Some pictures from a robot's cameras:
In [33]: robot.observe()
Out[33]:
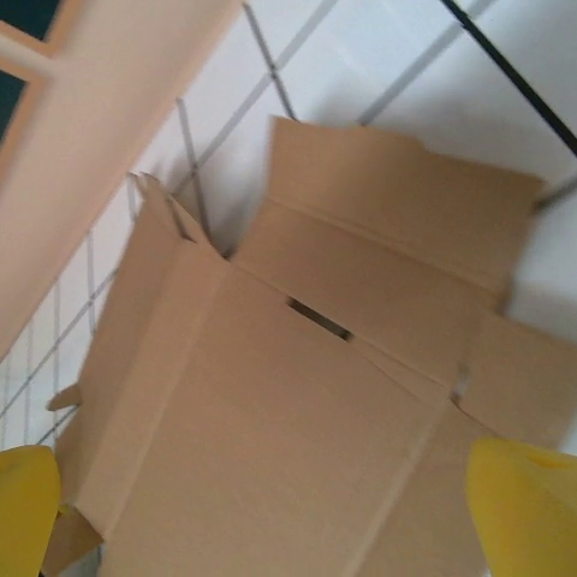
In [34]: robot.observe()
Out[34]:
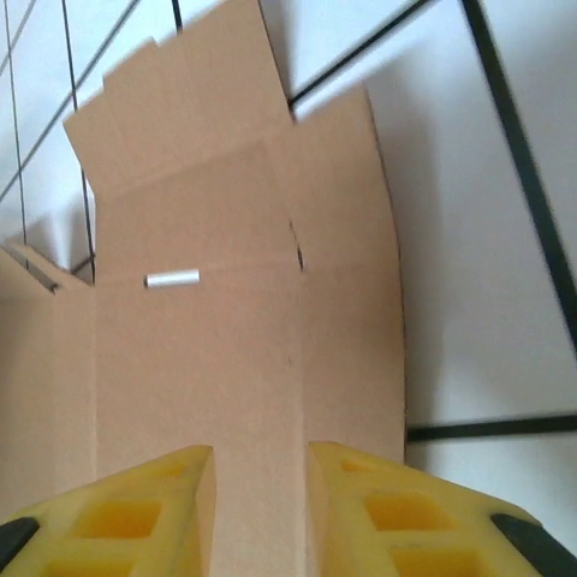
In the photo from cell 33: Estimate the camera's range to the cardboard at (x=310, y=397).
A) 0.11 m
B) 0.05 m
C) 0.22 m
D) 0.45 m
C

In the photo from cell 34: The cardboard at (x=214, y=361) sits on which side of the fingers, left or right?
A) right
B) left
B

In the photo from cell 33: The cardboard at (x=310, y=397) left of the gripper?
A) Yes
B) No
B

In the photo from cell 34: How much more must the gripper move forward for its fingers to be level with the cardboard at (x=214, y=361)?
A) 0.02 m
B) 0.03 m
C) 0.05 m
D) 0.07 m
D

